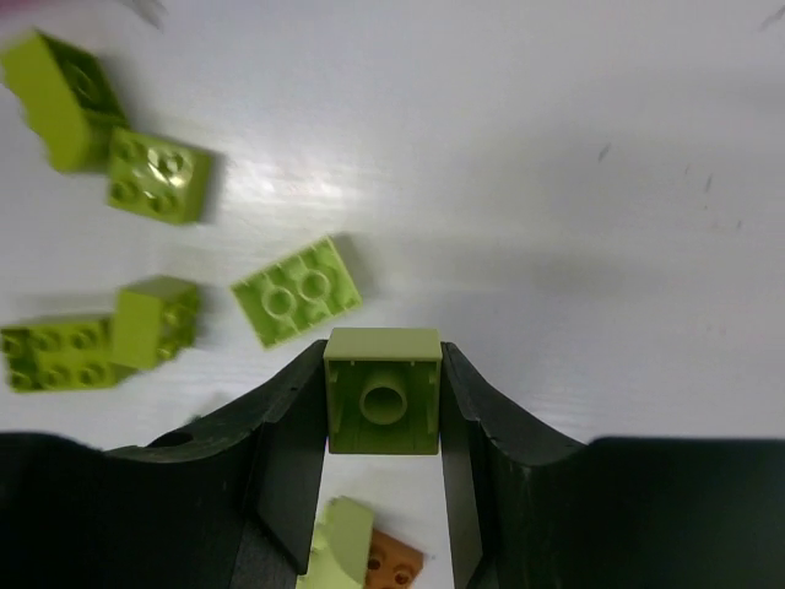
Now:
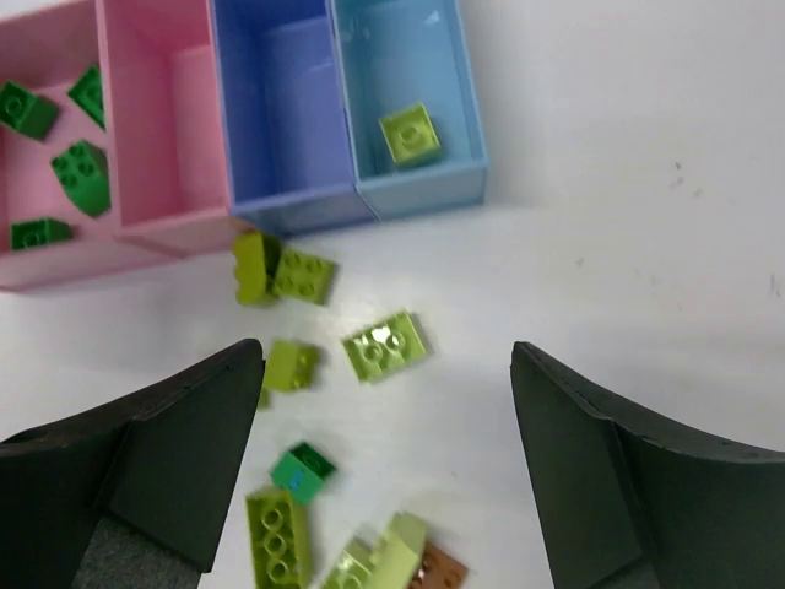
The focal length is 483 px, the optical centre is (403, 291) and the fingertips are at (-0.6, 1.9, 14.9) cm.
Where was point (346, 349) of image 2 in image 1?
[239, 297]
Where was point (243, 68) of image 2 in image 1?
out of view
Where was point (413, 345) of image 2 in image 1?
[341, 287]
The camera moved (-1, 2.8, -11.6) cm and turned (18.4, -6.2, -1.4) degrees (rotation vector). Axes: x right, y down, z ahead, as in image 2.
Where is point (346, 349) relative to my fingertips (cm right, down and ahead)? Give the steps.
Match in image 1: (239, 297)
Lens distortion: small
Corrected for the turn = (239, 297) rotated by (-18.4, 6.2, 1.4) degrees = (286, 452)
Shift in y = 452 - 349 = 103 px
Pixels from centre = 452 - 291 = 161 px
Depth = (focal length × move down - pixels from centre × move ahead) / shift = (483 × 2.8 - 161 × (-11.6)) / 103 = (1352.4 - (-1867.6)) / 103 = 3220 / 103 = 31.3 cm
Right of the camera = (x - centre x) × depth / focal length = (346 - 403) × 31.3 / 483 = -3.7 cm
Down from the camera = (y - centre y) × depth / focal length = (349 - 291) × 31.3 / 483 = 3.8 cm
From the fingertips = (right, down, depth) - fingertips = (-3.7, 3.8, 31.3) - (-0.6, 1.9, 14.9) = (-3.1, 1.9, 16.4) cm
Would closing now pinch that exact spot? no
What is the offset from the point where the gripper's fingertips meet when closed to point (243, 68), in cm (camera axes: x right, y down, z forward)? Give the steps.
Match in image 1: out of view, so can't triangulate
Depth ≈ 32.4 cm
Right of the camera ≈ -10.9 cm
Down from the camera ≈ -15.1 cm
From the fingertips = (right, down, depth) - fingertips = (-10.9, -15.1, 32.4) - (-0.6, 1.9, 14.9) = (-10.3, -17.0, 17.5) cm
Would closing now pinch that exact spot? no
